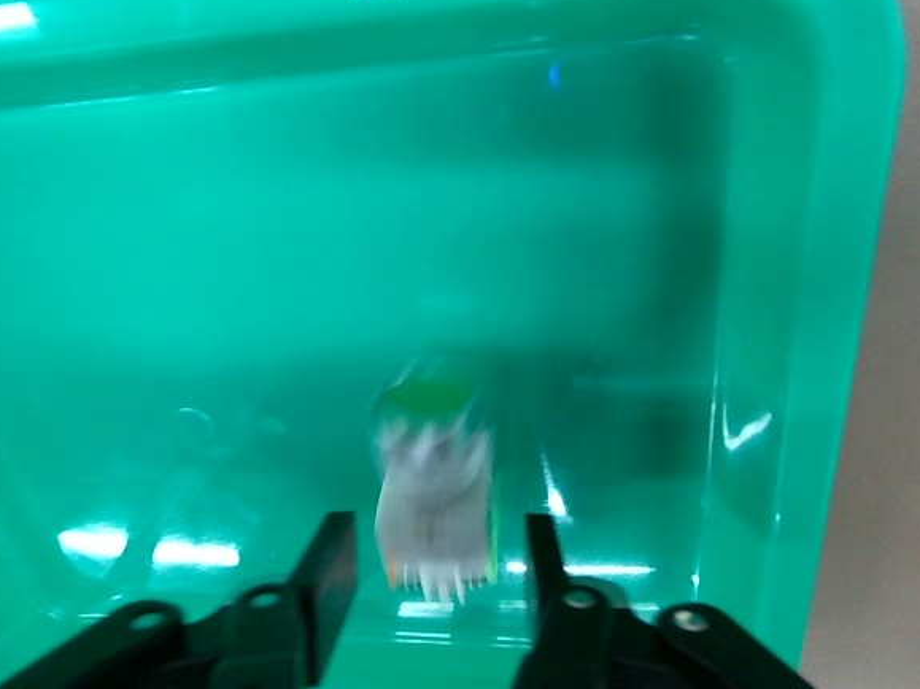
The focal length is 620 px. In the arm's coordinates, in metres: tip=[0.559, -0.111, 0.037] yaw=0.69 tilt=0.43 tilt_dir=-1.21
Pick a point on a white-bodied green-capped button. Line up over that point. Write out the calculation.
White-bodied green-capped button: at (432, 475)
Where the gripper would land: (450, 497)
Offset right in the image ≈ -0.006 m
Offset up in the image ≈ 0.006 m
Image right, in the arm's axes = (cos(yaw), sin(yaw)) = (cos(0.69), sin(0.69)) = (0.771, 0.637)
Image up, in the arm's axes = (-sin(yaw), cos(yaw)) = (-0.637, 0.771)
Move = offset right × image right + offset up × image up = -0.006 × (0.771, 0.637) + 0.006 × (-0.637, 0.771) = (-0.008, 0.001) m
New position = tip + move = (0.559, -0.111) + (-0.008, 0.001) = (0.551, -0.110) m
Distance to move = √((-0.008)² + 0.001²) = 0.008 m
Lined up to begin with (within 0.02 m)? 0.008 < 0.02, so yes
